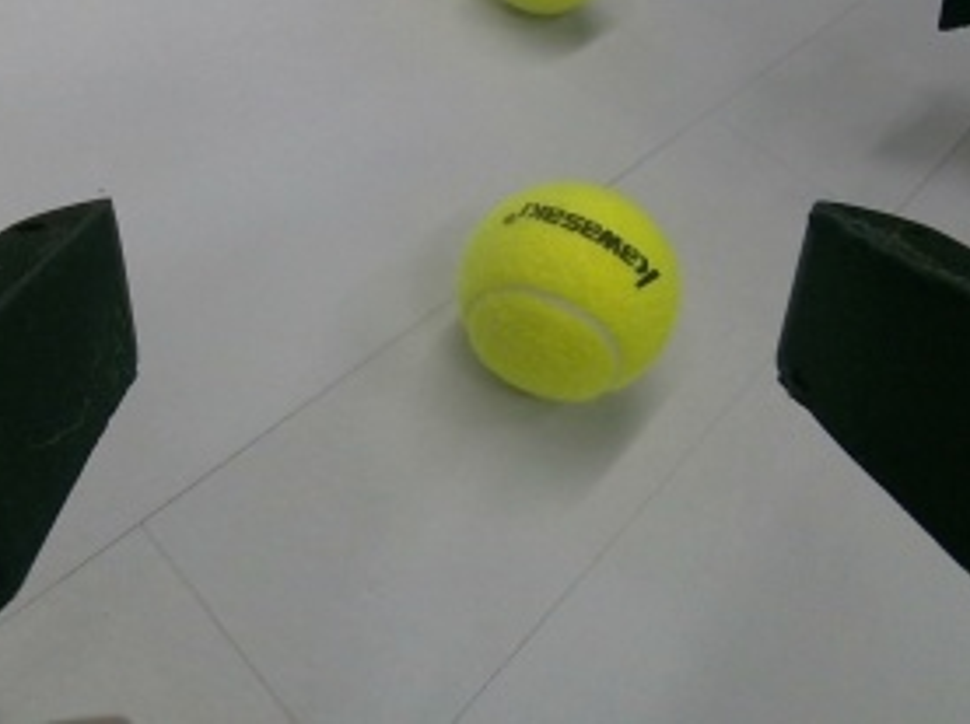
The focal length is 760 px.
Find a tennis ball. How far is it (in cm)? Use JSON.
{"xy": [572, 285], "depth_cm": 20.3}
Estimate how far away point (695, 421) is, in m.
0.249
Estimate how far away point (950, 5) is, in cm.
33.4
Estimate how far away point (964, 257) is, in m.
0.078
